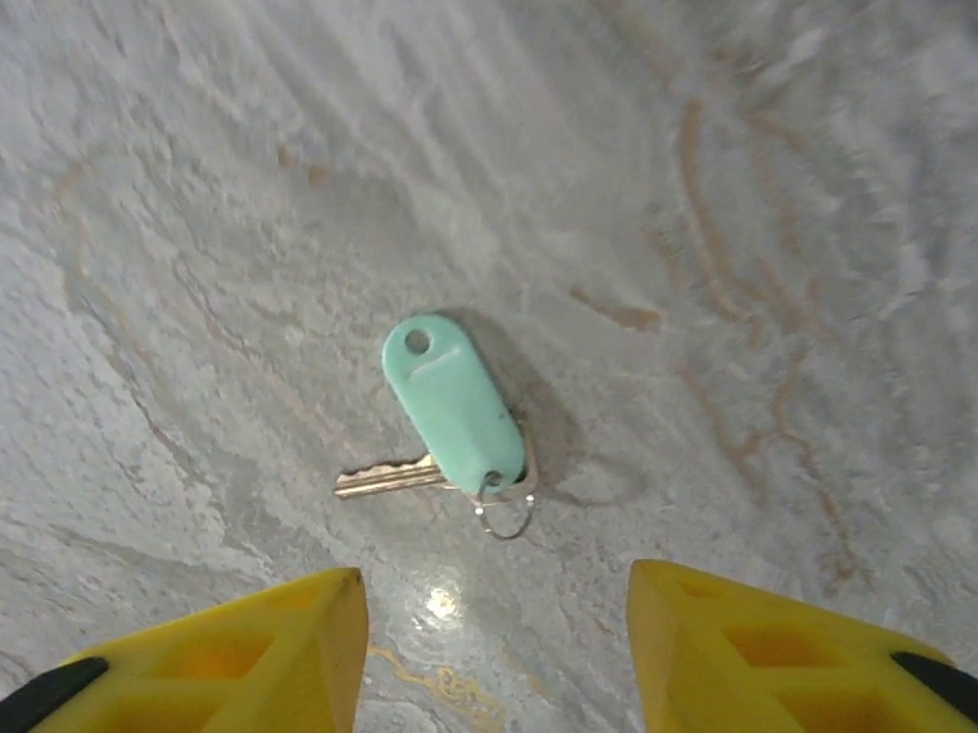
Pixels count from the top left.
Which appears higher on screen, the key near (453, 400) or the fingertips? The key near (453, 400).
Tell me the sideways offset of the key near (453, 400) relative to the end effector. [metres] Left by 0.01 metres.
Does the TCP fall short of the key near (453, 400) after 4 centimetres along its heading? Yep.
